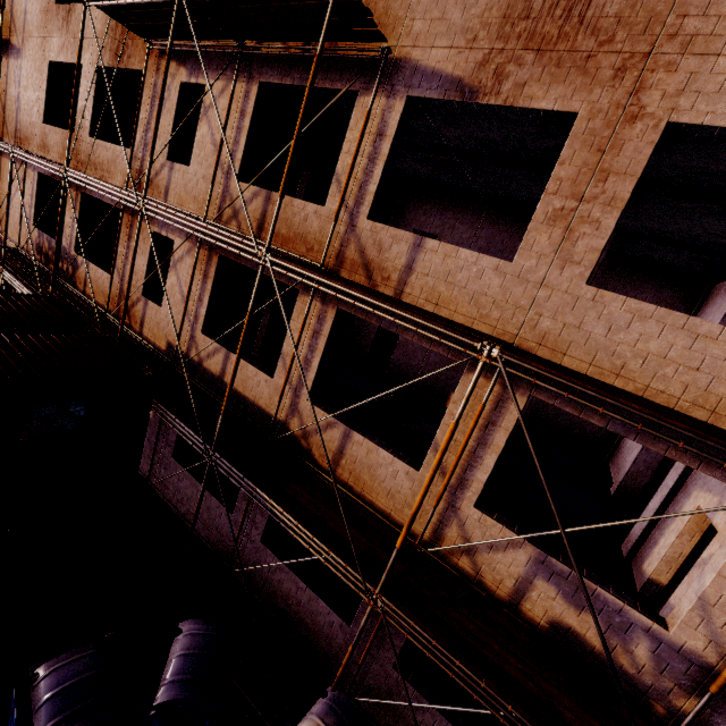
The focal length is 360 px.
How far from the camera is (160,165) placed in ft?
34.2

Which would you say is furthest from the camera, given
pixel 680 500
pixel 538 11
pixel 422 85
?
pixel 680 500

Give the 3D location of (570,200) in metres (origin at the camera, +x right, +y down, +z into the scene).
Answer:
(3.03, -2.39, 5.32)

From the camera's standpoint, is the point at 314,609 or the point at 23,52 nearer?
the point at 314,609

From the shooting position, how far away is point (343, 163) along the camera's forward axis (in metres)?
7.28

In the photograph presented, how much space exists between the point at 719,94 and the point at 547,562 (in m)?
6.73

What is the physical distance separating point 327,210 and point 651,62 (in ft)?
17.6

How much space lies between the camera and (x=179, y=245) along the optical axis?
9.86 metres

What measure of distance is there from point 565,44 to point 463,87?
4.85 ft

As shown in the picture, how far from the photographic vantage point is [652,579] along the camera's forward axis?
7258mm

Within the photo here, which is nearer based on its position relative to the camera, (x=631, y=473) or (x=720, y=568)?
(x=720, y=568)

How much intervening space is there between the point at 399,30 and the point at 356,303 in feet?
17.5

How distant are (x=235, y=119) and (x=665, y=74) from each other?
838cm

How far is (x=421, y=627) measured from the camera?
502cm

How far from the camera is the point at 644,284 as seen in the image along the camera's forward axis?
14398 mm

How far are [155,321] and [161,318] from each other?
31 centimetres

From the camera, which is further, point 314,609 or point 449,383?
point 449,383

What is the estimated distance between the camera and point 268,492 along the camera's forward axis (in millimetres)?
6637

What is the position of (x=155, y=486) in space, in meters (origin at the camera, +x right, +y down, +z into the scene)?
(-6.53, 3.88, 11.45)

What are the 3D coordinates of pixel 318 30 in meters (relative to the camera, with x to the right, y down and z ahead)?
(-0.82, -6.07, 6.61)

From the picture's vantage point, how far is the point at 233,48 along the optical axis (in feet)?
28.5

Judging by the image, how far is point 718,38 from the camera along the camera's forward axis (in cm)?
443

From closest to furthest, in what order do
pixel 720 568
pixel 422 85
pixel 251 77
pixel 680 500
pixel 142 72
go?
pixel 720 568
pixel 422 85
pixel 680 500
pixel 251 77
pixel 142 72
